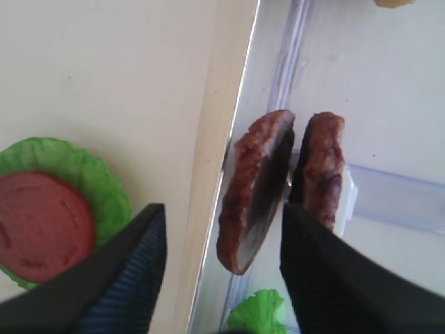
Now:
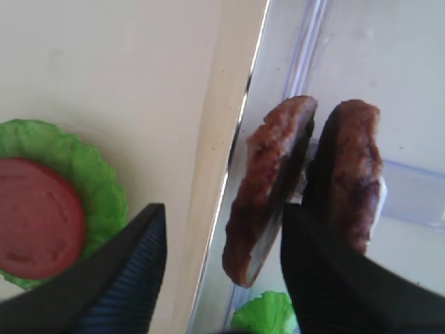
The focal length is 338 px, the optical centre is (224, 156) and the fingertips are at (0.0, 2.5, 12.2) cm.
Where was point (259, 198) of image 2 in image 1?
[244, 191]
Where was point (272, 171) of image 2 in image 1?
[254, 168]
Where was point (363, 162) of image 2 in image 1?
[327, 159]
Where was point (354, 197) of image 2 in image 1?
[321, 187]
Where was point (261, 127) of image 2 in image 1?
[246, 134]
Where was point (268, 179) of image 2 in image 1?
[251, 175]
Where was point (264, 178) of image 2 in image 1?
[248, 174]
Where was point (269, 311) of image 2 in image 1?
[262, 308]
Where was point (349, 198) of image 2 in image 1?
[317, 188]
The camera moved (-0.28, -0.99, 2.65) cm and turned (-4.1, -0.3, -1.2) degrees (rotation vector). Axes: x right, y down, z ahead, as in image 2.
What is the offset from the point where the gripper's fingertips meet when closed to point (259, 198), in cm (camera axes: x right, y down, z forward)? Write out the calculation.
In image 1: (244, 191)
Lens distortion: small
Without the rotation = (244, 191) rotated by (4.1, 0.3, 1.2) degrees = (245, 167)
Parallax in y = 167 − 198 = -31 px
Pixels from centre = 167 − 156 = 11 px
Depth = (focal length × move down − pixels from centre × move ahead) ÷ parallax = (338 × (-0.99) − 11 × 2.65) ÷ (-31) = (-334.62 − 29.15) ÷ (-31) = -363.77 ÷ (-31) = 11.7 cm
Right of the camera = (x − centre x) × depth ÷ focal length = (259 − 224) × 11.7 ÷ 338 = 1.2 cm
Down from the camera = (y − centre y) × depth ÷ focal length = (198 − 156) × 11.7 ÷ 338 = 1.5 cm
Offset = (right, down, depth) − fingertips = (1.2, 1.5, 11.7) − (0.0, 2.5, 12.2) = (1.2, -1.0, -0.5) cm
Between the fingers? maybe
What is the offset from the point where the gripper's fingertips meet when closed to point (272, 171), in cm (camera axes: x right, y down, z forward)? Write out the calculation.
In image 1: (254, 168)
Lens distortion: small
Without the rotation = (254, 168) rotated by (4.1, 0.3, 1.2) degrees = (256, 144)
Parallax in y = 144 − 171 = -27 px
Pixels from centre = 144 − 156 = -12 px
Depth = (focal length × move down − pixels from centre × move ahead) ÷ parallax = (338 × (-0.99) − (-12) × 2.65) ÷ (-27) = (-334.62 − (-31.8)) ÷ (-27) = -302.82 ÷ (-27) = 11.2 cm
Right of the camera = (x − centre x) × depth ÷ focal length = (272 − 224) × 11.2 ÷ 338 = 1.6 cm
Down from the camera = (y − centre y) × depth ÷ focal length = (171 − 156) × 11.2 ÷ 338 = 0.5 cm
Offset = (right, down, depth) − fingertips = (1.6, 0.5, 11.2) − (0.0, 2.5, 12.2) = (1.6, -2.0, -1.0) cm
Between the fingers? no
